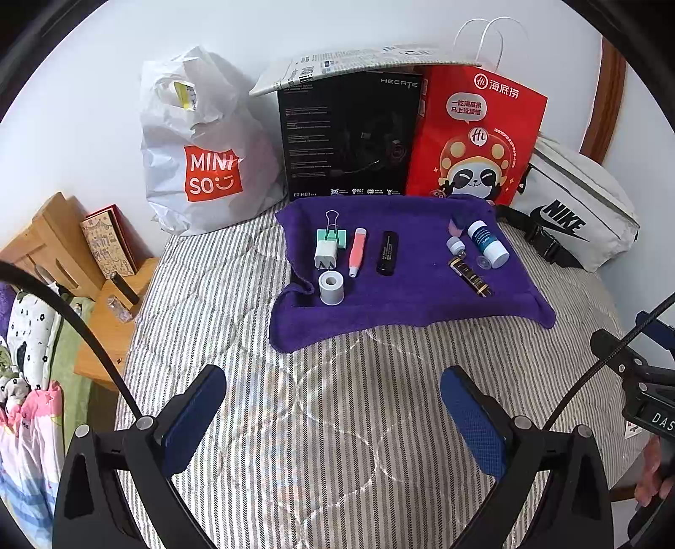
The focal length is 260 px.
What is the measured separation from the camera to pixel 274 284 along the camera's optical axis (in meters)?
0.337

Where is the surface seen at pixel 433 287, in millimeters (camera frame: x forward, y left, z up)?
(325, -132, 7)

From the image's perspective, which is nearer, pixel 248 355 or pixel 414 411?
pixel 414 411

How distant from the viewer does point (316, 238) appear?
37.6 centimetres

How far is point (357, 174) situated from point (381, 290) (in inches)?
8.29

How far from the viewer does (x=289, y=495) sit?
190 millimetres

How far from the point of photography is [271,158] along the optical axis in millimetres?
358

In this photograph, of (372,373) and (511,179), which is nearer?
(372,373)

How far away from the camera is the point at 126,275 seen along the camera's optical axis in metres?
0.580

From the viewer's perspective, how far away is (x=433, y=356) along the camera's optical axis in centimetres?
27.5

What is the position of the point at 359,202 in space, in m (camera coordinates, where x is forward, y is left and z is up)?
(0.388, -0.041, 0.141)

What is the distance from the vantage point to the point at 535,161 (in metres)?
0.329

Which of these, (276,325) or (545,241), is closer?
(276,325)

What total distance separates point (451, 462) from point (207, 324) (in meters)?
0.326

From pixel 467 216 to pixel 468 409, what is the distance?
40.6 cm

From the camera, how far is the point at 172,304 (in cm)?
31.9

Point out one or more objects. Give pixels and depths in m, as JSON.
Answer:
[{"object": "pink pen", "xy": [356, 251], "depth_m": 0.347}, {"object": "green binder clip", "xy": [333, 234], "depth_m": 0.357}, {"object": "white charger", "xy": [325, 255], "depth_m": 0.324}, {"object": "black stick", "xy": [387, 253], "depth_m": 0.344}, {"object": "grey tape roll", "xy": [332, 288], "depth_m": 0.290}]

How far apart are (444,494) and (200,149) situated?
49.5cm
